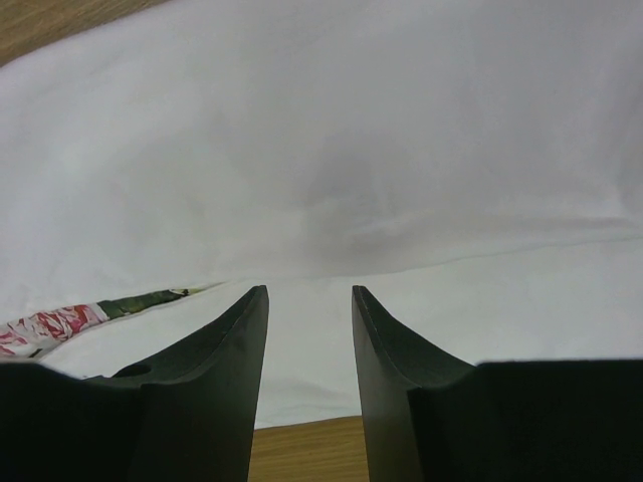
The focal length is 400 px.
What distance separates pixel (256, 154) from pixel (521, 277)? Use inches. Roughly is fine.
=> ~6 in
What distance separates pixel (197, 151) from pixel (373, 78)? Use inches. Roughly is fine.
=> ~3 in
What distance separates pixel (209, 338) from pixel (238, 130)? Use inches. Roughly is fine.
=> ~4 in
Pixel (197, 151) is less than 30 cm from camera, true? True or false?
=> True
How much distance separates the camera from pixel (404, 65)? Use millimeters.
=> ~150 mm
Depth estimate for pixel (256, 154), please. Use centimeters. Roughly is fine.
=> ~17 cm
